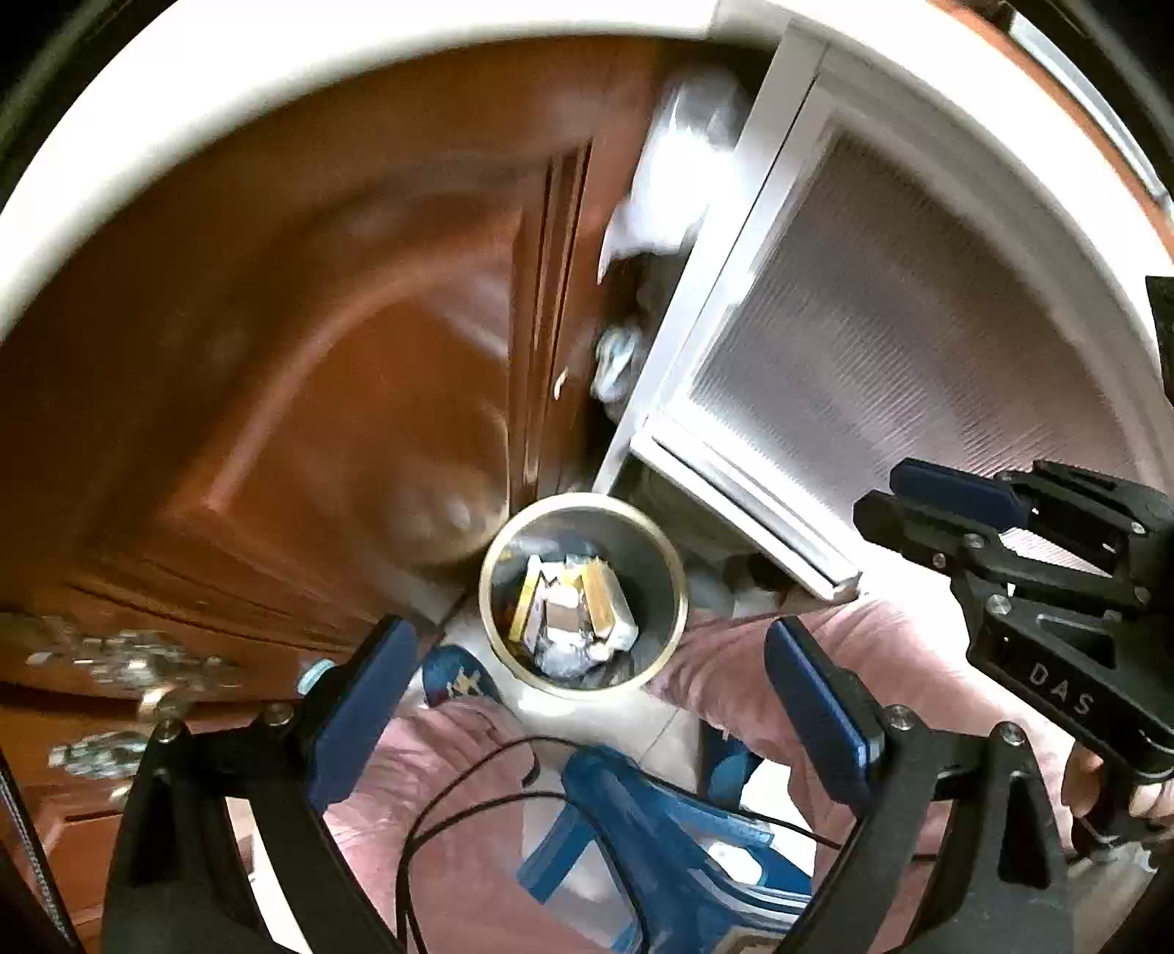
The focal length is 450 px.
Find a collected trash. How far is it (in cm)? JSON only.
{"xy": [572, 617], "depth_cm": 62.2}
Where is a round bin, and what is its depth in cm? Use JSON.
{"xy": [593, 525], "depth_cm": 59.6}
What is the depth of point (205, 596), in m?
0.132
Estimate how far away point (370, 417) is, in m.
0.178
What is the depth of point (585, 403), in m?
0.442
